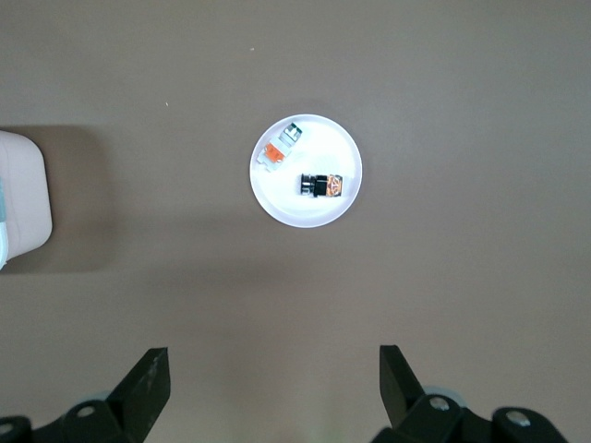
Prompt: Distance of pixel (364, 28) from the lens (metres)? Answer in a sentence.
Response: Pixel (364, 28) appears at a camera distance of 0.566 metres.

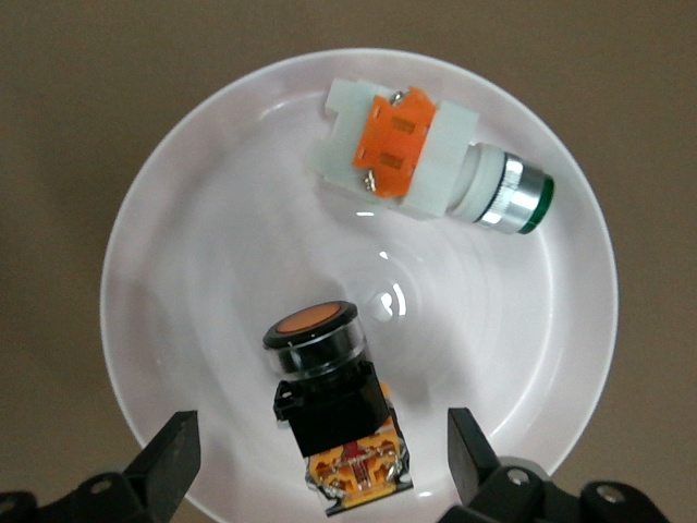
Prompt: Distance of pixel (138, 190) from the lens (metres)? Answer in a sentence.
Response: Pixel (138, 190) appears at a camera distance of 0.142 metres.

